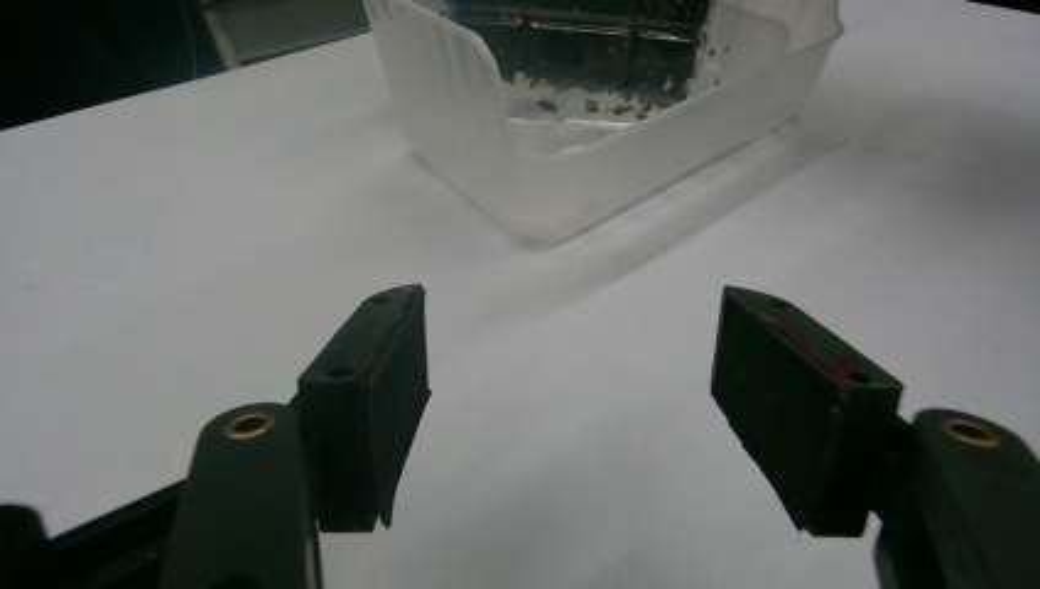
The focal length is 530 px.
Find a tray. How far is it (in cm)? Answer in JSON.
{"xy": [491, 136], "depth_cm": 22.1}
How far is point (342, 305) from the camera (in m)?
0.23
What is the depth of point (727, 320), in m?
0.10
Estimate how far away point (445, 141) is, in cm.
26.0
